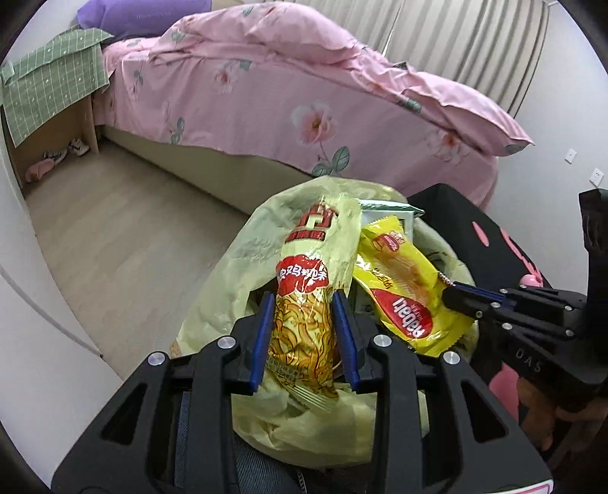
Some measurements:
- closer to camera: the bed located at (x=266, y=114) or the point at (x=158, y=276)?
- The bed located at (x=266, y=114) is in front.
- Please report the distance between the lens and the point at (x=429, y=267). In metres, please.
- 0.17 metres or so.
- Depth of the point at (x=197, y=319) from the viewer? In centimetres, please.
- I'd say 13 centimetres.
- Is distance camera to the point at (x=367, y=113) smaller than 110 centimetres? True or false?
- True.
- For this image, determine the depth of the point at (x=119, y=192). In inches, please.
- Maybe 31 inches.
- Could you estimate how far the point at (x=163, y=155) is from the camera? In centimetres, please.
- Somewhere near 83 centimetres.
